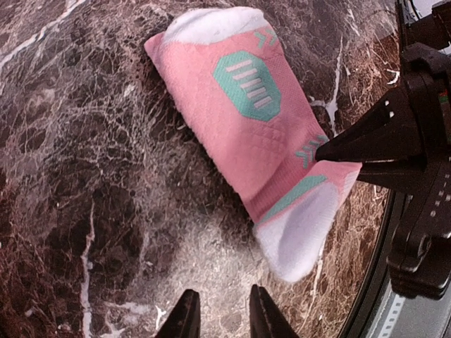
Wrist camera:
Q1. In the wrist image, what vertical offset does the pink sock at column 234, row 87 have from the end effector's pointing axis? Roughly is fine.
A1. up: 8 cm

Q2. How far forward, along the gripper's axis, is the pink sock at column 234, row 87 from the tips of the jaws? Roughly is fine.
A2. 8 cm

